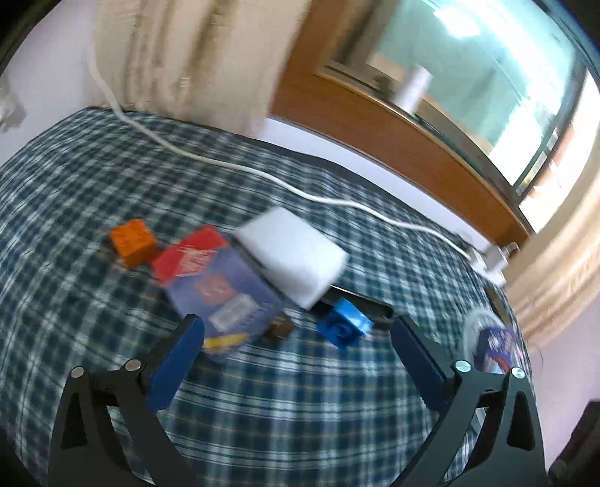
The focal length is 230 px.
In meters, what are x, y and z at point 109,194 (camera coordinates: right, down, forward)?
(-0.205, -0.061, 0.187)

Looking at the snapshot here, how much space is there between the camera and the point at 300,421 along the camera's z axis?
0.130 m

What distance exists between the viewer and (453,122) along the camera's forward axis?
40.8 centimetres

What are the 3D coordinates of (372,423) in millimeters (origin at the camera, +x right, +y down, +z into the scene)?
(63, 143, 142)

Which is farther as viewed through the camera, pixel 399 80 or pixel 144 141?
pixel 399 80

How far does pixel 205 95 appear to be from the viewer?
30.5 centimetres

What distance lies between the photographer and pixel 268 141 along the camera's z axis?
41.2 centimetres

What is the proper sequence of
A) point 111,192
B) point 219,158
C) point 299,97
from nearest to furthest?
1. point 111,192
2. point 219,158
3. point 299,97

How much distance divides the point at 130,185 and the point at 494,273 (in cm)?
72.8

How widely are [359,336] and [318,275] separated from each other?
0.192ft

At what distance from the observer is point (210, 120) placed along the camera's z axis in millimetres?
351

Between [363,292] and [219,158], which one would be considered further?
[219,158]

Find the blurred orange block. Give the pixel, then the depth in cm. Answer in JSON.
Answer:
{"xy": [132, 242], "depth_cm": 14.9}

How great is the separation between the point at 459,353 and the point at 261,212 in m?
0.298

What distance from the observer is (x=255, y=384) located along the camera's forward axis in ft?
0.454

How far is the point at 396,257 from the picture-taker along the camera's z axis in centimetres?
31.2

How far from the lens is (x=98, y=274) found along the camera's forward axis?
0.135 meters

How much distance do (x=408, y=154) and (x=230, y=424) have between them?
496 mm
